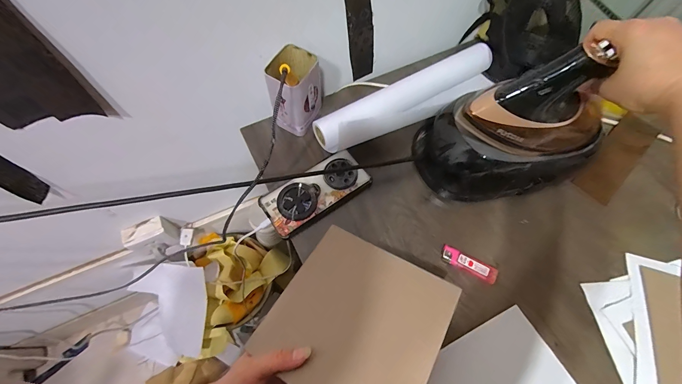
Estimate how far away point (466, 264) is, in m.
0.406
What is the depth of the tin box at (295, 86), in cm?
46.4
